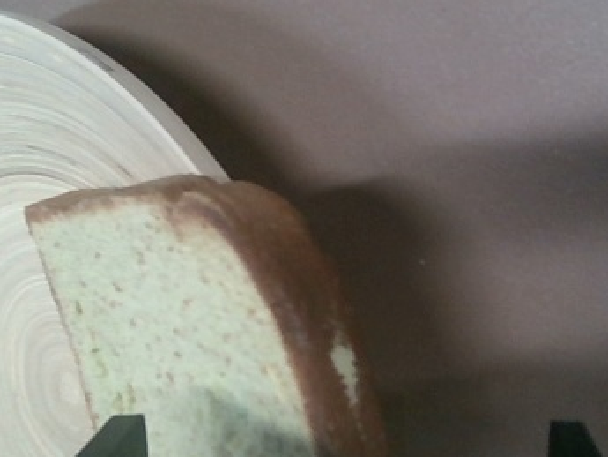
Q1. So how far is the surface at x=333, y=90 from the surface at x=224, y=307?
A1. around 77 mm

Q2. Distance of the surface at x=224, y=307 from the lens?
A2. around 161 mm

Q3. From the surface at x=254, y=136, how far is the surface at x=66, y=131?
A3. around 66 mm

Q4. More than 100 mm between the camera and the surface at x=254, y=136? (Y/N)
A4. Y

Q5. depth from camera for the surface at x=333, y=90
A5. around 203 mm

